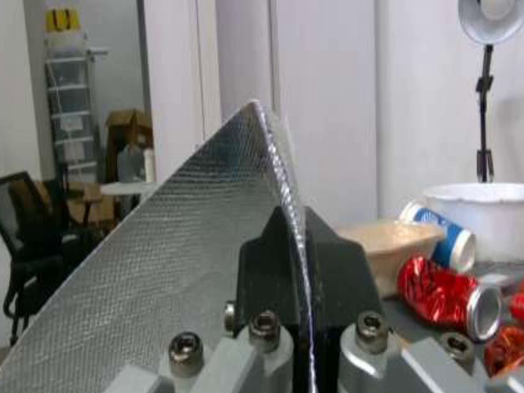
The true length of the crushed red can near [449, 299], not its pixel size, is 13.0 cm.
